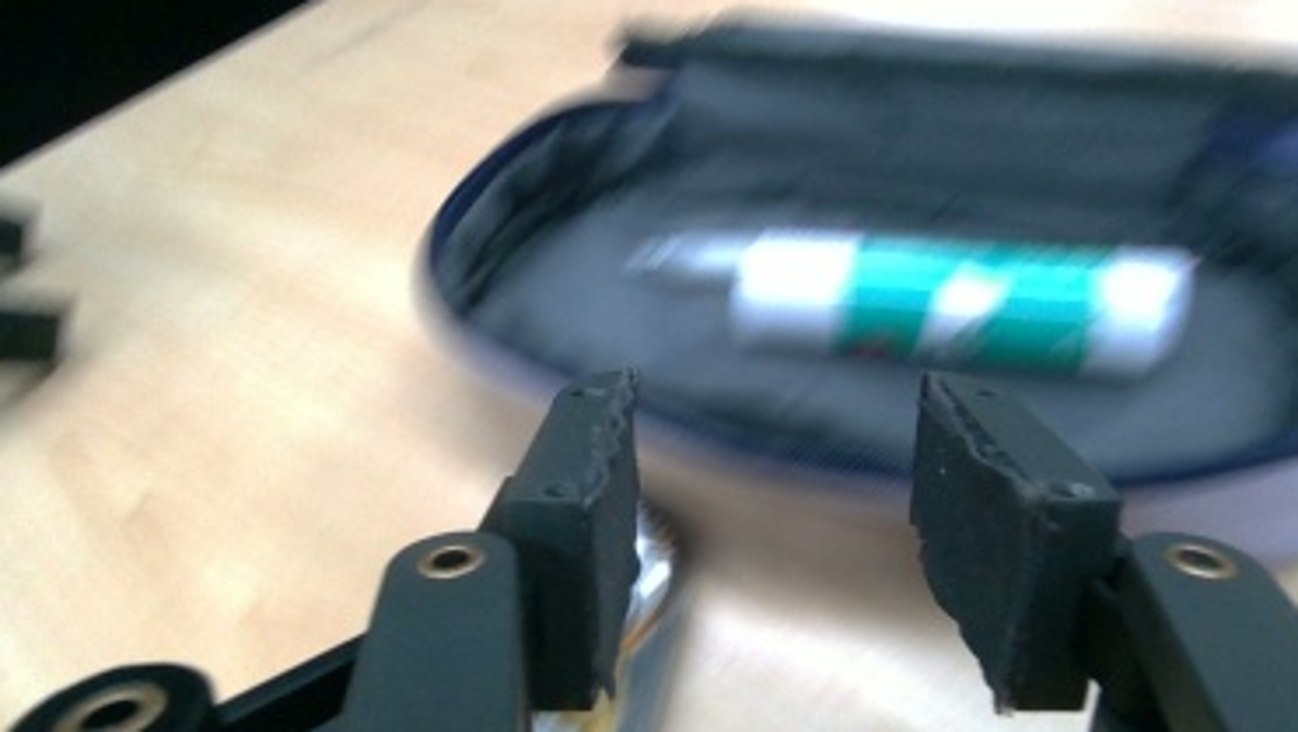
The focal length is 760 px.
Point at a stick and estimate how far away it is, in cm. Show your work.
Pixel: (963, 306)
Opposite edges: (913, 362), (919, 240)
Size in the image = √((919 - 913)² + (362 - 240)²) = 122 px
True size ≈ 3.0 cm
Distance = focal length × true size / size in the image = 760 × 3.0 / 122 = 18.7 cm
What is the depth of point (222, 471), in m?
0.215
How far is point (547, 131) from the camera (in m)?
0.228
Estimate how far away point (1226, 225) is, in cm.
19.2
